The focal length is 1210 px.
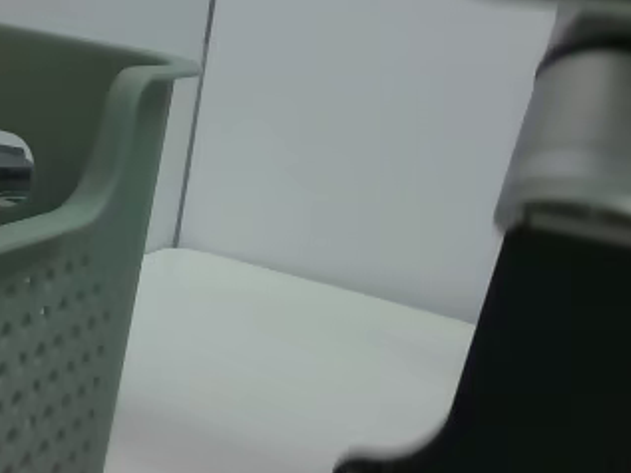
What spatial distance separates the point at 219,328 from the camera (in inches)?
29.52

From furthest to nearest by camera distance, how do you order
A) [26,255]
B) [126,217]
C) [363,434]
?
[363,434]
[126,217]
[26,255]

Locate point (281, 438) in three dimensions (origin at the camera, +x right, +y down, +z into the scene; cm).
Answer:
(-1.7, 9.8, 59.7)

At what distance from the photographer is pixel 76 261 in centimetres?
31.8

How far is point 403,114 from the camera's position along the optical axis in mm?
880

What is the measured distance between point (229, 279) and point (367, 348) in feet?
0.476

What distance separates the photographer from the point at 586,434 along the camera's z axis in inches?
11.24

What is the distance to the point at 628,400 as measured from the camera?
0.285 m

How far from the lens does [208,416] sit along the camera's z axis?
0.607m

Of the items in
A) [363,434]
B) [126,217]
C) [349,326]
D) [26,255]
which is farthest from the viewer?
[349,326]

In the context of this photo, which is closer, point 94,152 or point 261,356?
point 94,152

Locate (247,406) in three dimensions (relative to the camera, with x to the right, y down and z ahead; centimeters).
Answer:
(-3.5, 8.8, 63.0)

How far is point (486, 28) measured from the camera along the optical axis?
0.855m

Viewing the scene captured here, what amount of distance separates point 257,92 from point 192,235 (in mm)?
125

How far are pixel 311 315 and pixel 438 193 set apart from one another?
140 mm

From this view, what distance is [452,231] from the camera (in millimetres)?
885

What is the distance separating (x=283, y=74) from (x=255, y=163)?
2.81 inches

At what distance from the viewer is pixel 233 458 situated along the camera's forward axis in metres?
0.564

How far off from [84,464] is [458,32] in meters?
0.568

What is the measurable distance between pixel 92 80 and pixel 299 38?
0.510 m

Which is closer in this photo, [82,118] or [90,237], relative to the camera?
[90,237]

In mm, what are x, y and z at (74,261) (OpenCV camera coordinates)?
(-64, 7, 317)

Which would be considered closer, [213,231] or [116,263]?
[116,263]
